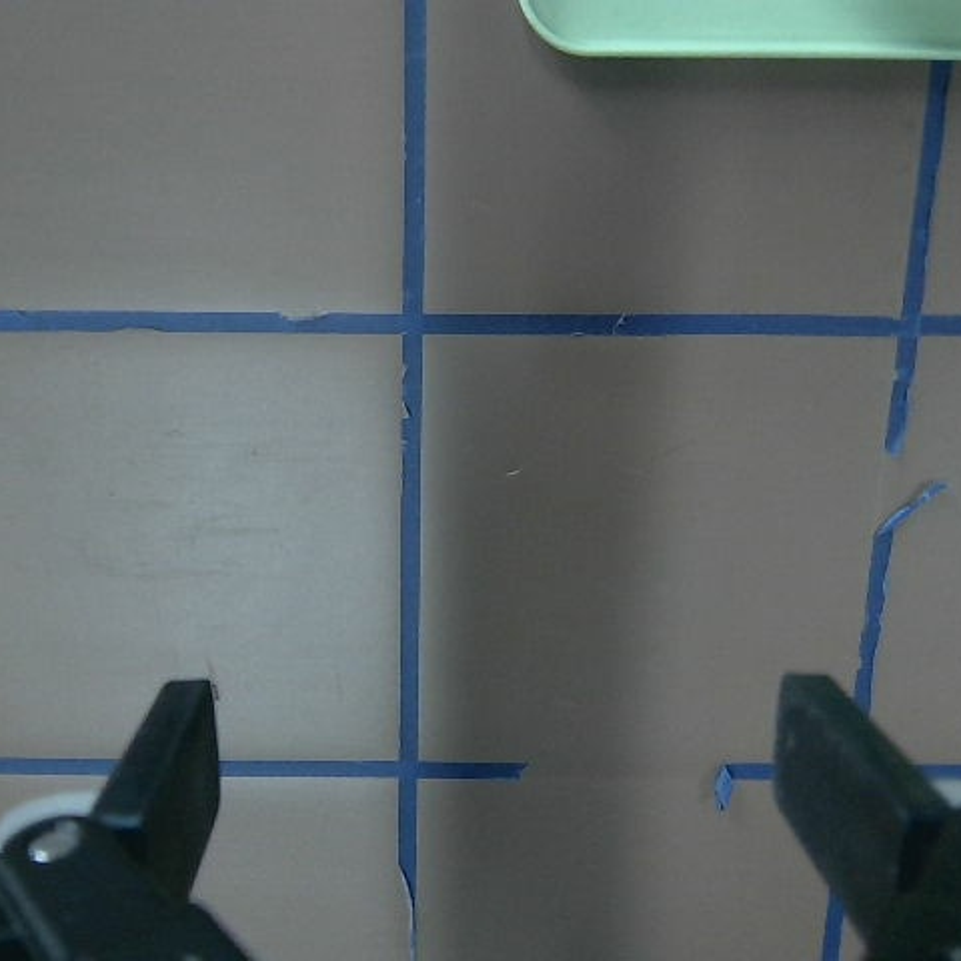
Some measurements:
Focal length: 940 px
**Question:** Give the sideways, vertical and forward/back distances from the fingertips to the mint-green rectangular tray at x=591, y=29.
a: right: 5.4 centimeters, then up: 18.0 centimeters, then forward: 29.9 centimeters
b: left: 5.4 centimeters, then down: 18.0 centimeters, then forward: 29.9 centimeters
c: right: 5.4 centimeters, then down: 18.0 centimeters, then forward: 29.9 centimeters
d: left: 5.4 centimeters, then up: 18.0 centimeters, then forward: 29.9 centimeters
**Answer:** a

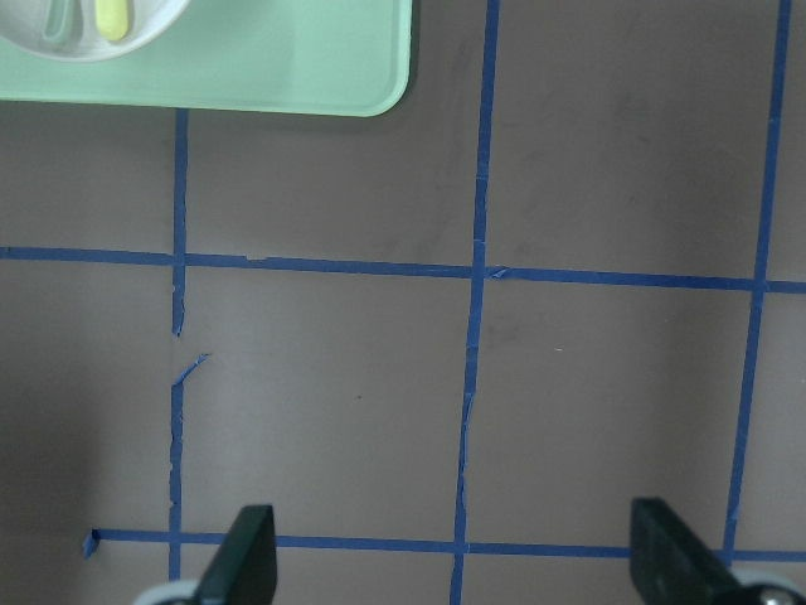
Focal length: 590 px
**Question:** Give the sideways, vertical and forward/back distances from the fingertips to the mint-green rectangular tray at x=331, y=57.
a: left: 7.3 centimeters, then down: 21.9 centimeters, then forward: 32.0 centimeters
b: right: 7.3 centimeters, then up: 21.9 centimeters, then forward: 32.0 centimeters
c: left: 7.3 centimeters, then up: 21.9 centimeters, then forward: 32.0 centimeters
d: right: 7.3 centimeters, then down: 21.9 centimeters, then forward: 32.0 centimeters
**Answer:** c

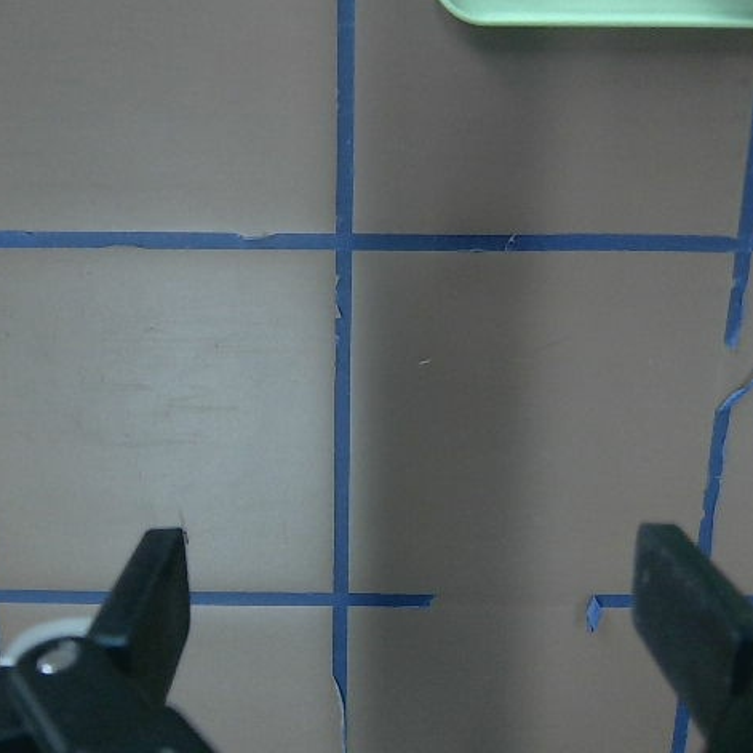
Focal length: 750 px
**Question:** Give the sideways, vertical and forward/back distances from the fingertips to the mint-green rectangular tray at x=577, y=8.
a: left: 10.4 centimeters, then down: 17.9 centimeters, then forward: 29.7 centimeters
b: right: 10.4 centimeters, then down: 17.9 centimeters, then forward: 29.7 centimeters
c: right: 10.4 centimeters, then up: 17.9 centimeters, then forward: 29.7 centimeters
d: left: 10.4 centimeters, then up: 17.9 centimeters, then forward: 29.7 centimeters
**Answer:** c

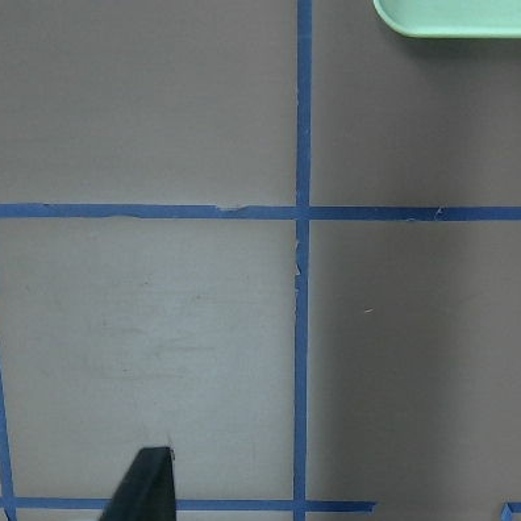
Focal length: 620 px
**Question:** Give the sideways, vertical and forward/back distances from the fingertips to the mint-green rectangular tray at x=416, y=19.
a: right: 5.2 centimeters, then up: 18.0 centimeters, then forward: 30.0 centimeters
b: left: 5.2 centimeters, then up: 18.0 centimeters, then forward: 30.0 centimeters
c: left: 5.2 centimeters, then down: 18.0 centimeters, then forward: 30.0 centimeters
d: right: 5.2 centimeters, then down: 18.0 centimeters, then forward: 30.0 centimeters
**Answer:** a

